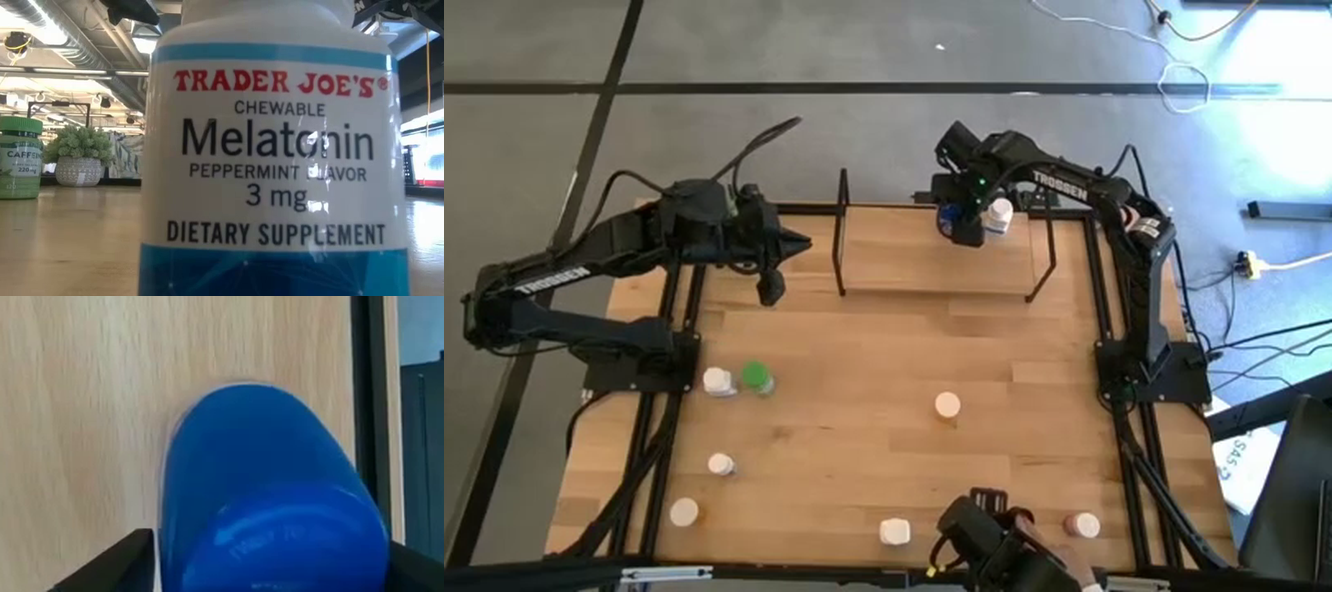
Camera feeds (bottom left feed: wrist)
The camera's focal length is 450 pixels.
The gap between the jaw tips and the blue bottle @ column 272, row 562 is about 3.5 centimeters.
